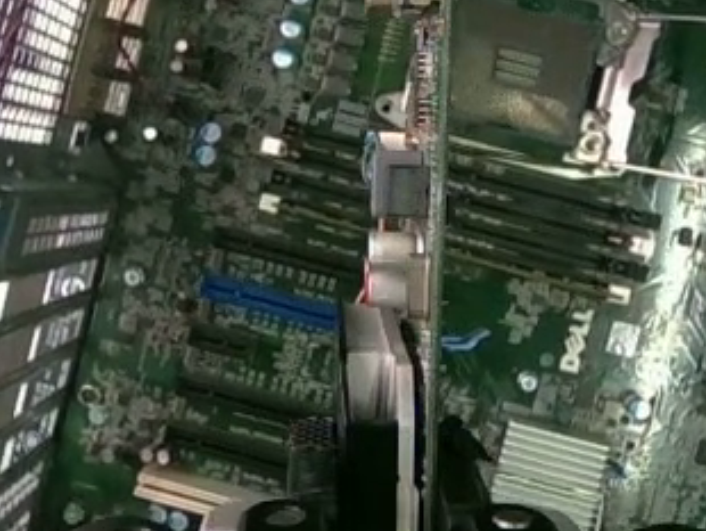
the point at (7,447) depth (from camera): 31.7 centimeters
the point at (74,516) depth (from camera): 37.5 centimeters
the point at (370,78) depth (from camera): 35.7 centimeters
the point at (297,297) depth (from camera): 36.3 centimeters
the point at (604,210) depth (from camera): 35.7 centimeters
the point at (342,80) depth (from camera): 35.6 centimeters
